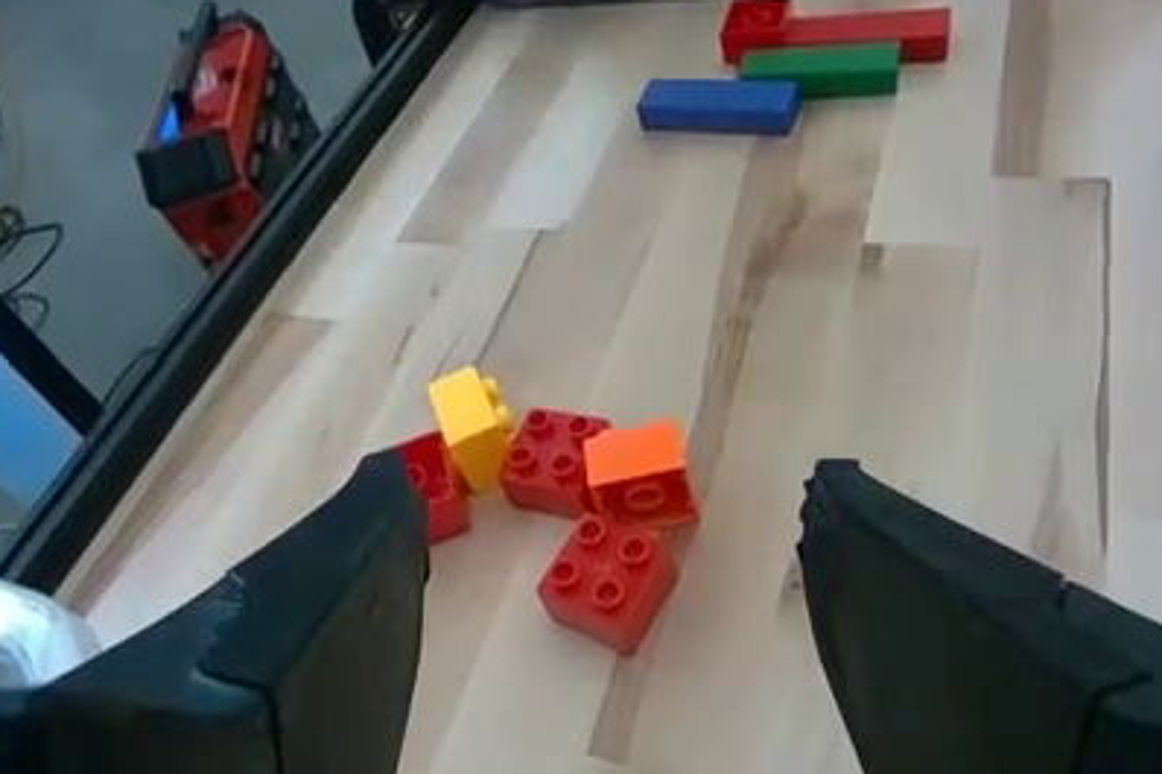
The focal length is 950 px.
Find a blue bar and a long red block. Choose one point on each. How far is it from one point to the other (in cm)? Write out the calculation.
Blue bar: at (719, 106), depth ≈ 44.9 cm
Long red block: at (611, 576), depth ≈ 29.3 cm
Difference in the image plane ≈ 19.4 cm
Depth difference = 44.9 - 29.3 = 15.6 cm
Straight-line distance = √(difference in the image plane² + depth difference²) = √(19.4² + 15.6²) = 24.9 cm
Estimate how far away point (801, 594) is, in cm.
29.2
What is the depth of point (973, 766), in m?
0.071
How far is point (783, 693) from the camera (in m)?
0.273
